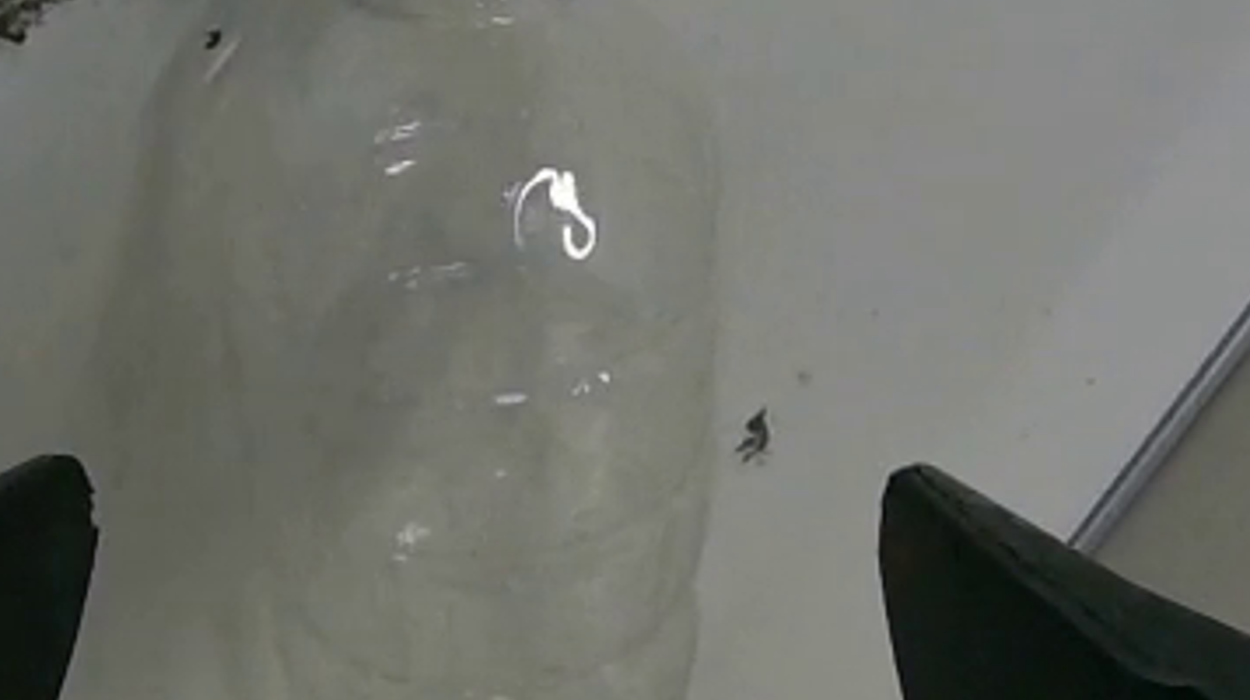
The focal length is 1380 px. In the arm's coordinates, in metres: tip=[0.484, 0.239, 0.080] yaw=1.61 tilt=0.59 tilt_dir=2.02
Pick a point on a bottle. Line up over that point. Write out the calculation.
Bottle: pixel (474, 166)
Where the gripper would land: (258, 220)
Error right in the image ≈ 0.034 m
Error up in the image ≈ -0.001 m
Image right, in the arm's axes = (cos(yaw), sin(yaw)) = (cos(1.61), sin(1.61)) = (-0.039, 0.999)
Image up, in the arm's axes = (-sin(yaw), cos(yaw)) = (-0.999, -0.039)
Move = error right × image right + error up × image up = 0.034 × (-0.039, 0.999) + (-0.001) × (-0.999, -0.039) = (0.000, 0.034) m
Goal = tip + move = (0.484, 0.239) + (0.000, 0.034) = (0.484, 0.273) m
Distance to move = √(0.000² + 0.034²) = 0.034 m
Lined up to begin with (within 0.02 m)? 0.034 ≥ 0.02, so no
